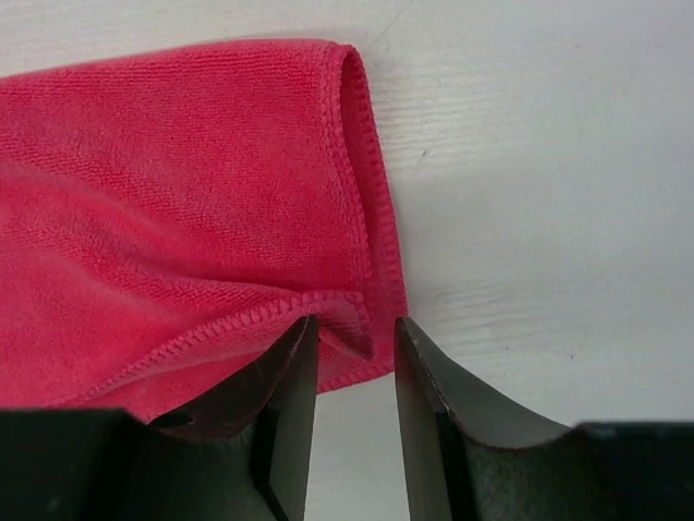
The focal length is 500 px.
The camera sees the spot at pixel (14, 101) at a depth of 6.9 in.
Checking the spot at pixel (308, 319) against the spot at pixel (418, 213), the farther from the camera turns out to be the spot at pixel (418, 213).
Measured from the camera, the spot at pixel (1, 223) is 7.5 in away.
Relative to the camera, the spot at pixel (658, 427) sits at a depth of 1.3 in.
